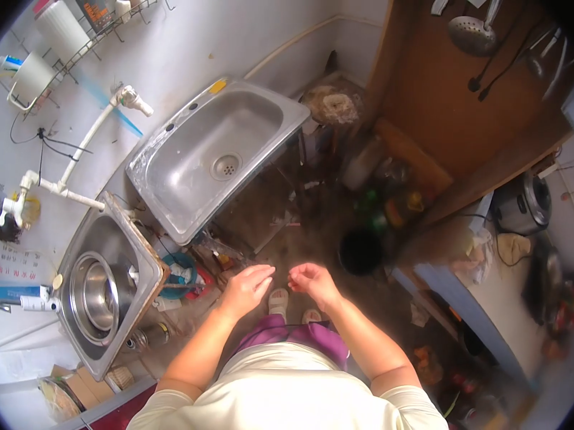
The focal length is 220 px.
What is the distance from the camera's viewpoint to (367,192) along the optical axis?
1171 mm

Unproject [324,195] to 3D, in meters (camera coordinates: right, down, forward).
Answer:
(0.225, -0.118, 1.304)

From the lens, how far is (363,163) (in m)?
1.124

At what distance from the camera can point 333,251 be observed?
1302mm

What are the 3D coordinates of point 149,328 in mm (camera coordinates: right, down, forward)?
(-851, 693, 1040)

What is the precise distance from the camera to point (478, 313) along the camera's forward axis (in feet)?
2.005

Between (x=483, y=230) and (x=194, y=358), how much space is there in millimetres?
870

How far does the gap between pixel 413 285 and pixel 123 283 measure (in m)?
1.351

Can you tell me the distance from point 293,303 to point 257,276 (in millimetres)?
1028

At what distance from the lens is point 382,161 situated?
108.4 centimetres

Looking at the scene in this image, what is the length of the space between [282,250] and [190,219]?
0.879m

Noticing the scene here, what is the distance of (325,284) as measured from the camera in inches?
16.29

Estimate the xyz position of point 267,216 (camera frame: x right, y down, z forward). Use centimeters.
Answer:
(-11.3, 0.6, 126.6)

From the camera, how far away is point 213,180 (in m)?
0.661

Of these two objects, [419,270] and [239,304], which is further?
[419,270]

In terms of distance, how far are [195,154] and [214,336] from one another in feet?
1.803

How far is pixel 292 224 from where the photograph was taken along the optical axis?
4.261 feet

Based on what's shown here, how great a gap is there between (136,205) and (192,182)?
0.245 m

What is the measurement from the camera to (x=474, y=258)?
524 mm
